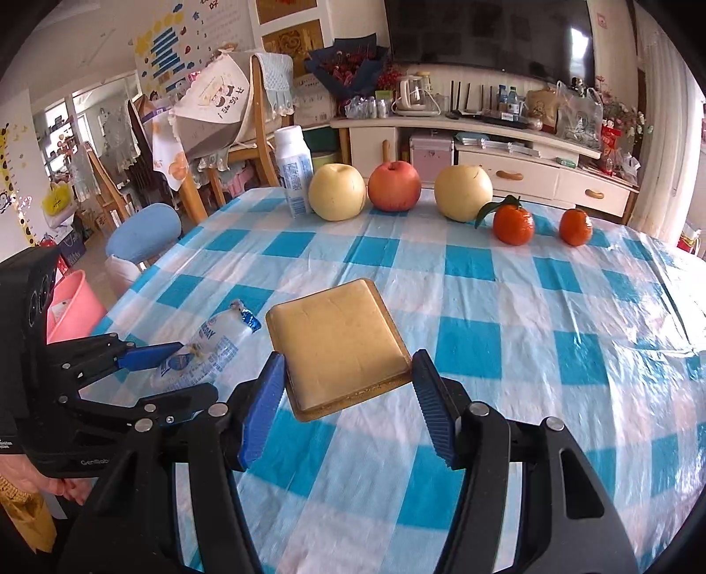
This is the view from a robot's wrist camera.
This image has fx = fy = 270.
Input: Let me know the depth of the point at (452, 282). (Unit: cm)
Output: around 25.8 cm
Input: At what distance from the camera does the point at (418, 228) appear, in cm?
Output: around 33.8 cm
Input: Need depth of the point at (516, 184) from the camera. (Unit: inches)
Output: around 44.0 in
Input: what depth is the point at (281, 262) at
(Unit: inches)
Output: around 12.5 in
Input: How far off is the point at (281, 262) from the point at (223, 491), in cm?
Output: around 28.9 cm
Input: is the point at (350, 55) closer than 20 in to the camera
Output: no
